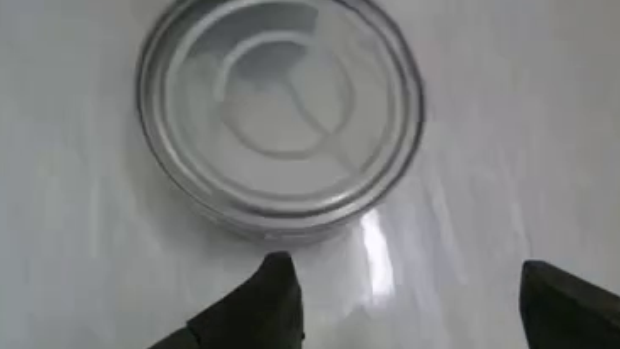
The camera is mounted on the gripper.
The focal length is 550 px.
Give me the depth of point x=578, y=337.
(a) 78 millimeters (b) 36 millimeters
(a) 78 millimeters
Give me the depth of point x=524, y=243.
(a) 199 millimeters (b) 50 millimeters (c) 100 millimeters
(a) 199 millimeters
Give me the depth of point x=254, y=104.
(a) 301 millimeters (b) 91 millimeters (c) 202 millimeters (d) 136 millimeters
(c) 202 millimeters
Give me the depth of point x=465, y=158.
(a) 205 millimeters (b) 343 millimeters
(a) 205 millimeters
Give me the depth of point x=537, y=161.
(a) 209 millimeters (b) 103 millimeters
(a) 209 millimeters
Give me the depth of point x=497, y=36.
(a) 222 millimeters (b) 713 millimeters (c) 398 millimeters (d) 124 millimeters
(a) 222 millimeters
